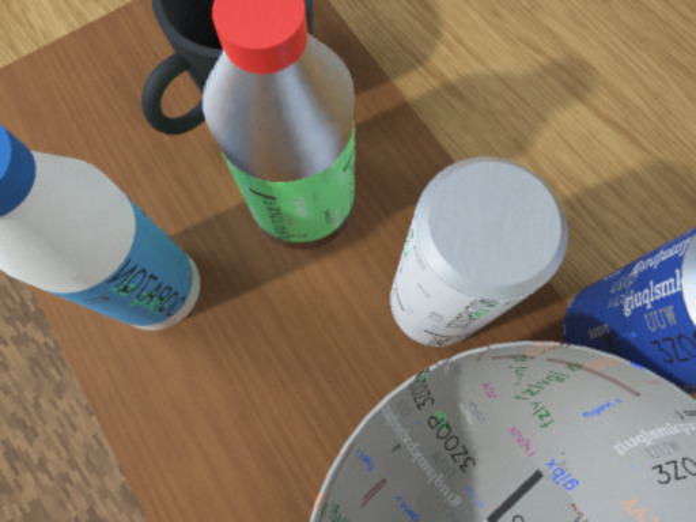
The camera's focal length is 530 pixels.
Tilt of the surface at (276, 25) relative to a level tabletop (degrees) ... 0
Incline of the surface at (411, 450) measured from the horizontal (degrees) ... 44
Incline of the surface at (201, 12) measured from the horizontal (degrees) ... 85
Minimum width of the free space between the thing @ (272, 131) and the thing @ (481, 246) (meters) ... 0.043
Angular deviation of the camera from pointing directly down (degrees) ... 16
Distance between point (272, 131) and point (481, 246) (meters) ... 0.089
